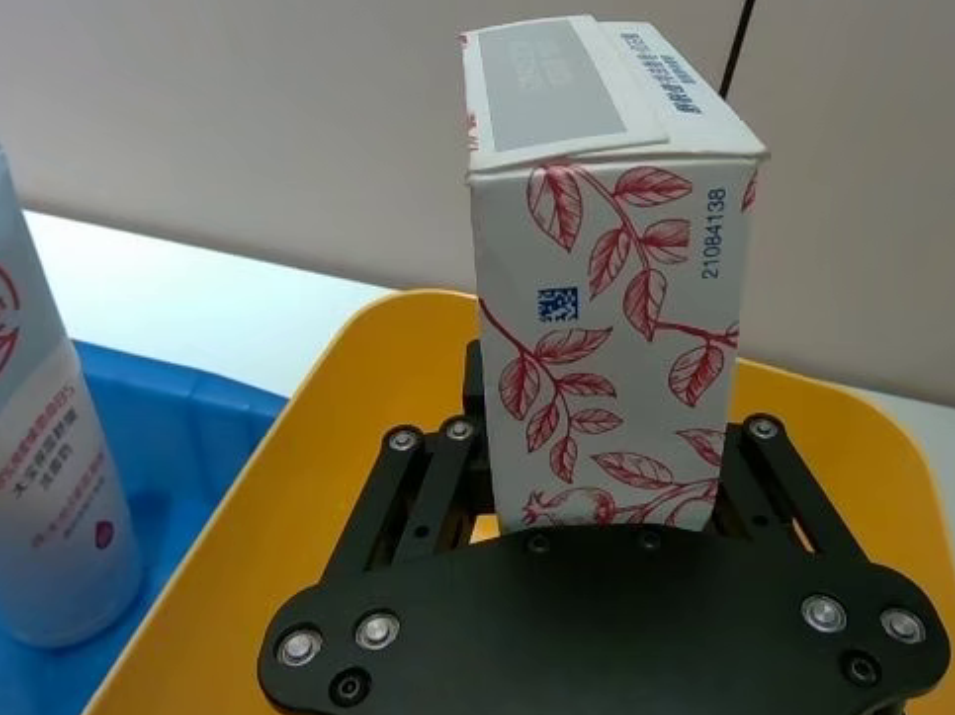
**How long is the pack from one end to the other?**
approximately 86 mm

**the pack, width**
approximately 35 mm

